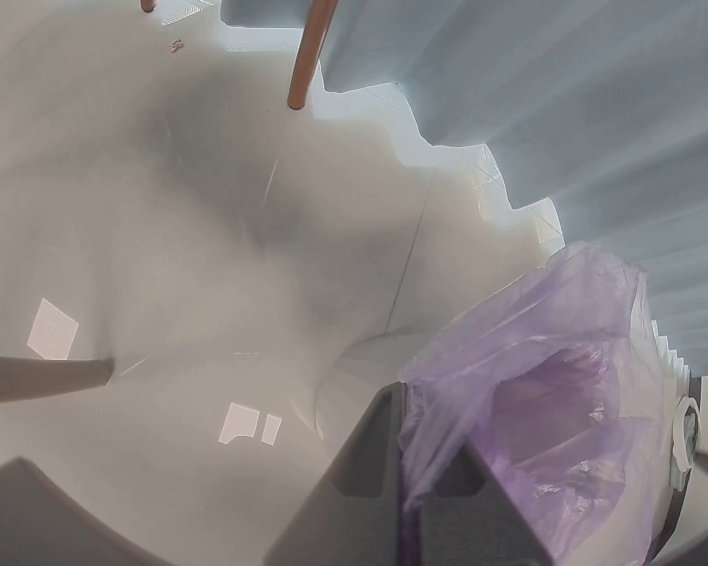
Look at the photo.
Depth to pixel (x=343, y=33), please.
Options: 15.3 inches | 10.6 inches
10.6 inches
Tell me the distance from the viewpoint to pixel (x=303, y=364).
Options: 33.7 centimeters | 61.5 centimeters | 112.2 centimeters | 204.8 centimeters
33.7 centimeters
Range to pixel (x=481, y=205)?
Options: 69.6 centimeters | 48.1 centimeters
48.1 centimeters
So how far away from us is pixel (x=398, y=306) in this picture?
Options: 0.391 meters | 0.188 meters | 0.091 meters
0.391 meters
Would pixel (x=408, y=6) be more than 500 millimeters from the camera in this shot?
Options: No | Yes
No
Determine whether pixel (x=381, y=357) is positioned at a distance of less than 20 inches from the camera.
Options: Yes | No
Yes
